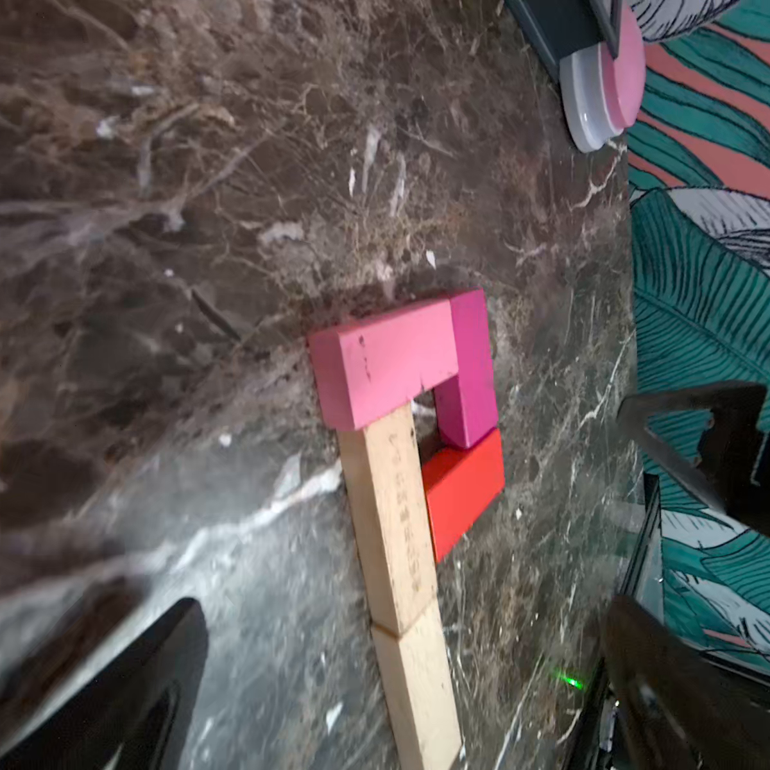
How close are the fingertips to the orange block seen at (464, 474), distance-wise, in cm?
9.1 cm

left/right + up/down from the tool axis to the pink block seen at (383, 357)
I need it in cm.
left 0.6 cm, up 2.9 cm

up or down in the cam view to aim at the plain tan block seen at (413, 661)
down

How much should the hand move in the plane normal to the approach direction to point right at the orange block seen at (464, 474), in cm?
right 2.7 cm, down 2.9 cm

